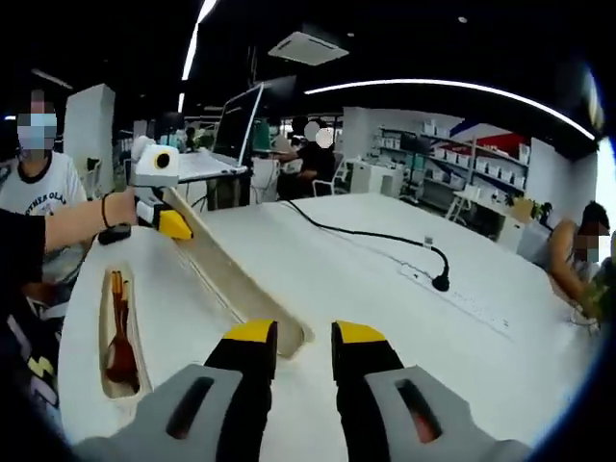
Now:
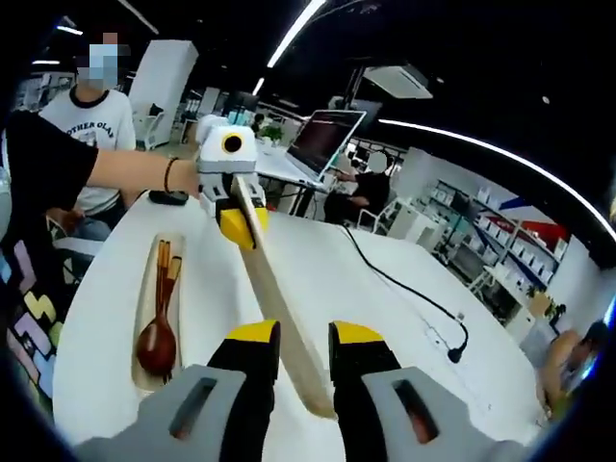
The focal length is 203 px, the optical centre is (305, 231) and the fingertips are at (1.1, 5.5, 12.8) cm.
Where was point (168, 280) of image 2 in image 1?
[123, 301]
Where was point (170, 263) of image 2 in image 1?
[123, 287]
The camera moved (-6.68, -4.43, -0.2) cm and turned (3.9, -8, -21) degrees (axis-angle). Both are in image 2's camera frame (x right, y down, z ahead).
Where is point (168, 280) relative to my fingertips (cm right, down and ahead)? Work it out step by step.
Same point in image 1: (123, 301)
Lens distortion: too large to triangulate
Depth ≈ 21.2 cm
Right of the camera ≈ -17.4 cm
Down from the camera ≈ 6.3 cm
From the fingertips = (right, down, depth) - fingertips = (-17.4, 6.3, 21.2) - (1.1, 5.5, 12.8) = (-18.5, 0.8, 8.4) cm
Between the fingers? no
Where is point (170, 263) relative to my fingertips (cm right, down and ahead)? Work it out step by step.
Same point in image 1: (123, 287)
Lens distortion: too large to triangulate
Depth ≈ 24.0 cm
Right of the camera ≈ -19.1 cm
Down from the camera ≈ 4.5 cm
From the fingertips = (right, down, depth) - fingertips = (-19.1, 4.5, 24.0) - (1.1, 5.5, 12.8) = (-20.2, -1.0, 11.2) cm
Between the fingers? no
